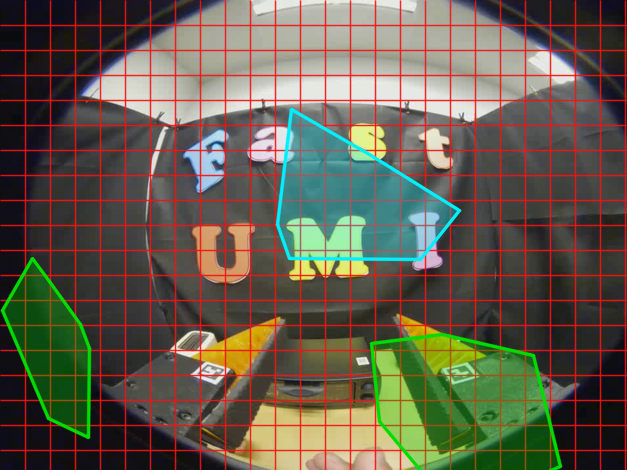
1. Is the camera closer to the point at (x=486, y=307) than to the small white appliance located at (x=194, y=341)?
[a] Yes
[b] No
b
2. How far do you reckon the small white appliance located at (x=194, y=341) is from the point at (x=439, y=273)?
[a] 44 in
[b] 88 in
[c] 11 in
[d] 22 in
a
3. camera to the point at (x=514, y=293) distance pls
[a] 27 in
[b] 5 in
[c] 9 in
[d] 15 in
a
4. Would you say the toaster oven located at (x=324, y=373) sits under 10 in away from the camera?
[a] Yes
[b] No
b
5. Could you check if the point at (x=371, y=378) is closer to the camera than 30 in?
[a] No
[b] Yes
b
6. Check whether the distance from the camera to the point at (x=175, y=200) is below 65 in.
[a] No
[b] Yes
b
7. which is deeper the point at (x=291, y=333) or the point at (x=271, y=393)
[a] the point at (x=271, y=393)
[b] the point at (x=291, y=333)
b
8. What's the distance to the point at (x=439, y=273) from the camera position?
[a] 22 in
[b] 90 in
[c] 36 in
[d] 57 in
c
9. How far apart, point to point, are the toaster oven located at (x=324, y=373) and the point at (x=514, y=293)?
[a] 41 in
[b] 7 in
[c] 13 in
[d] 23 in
a
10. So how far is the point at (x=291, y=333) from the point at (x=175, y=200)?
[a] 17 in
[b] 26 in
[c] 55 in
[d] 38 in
d
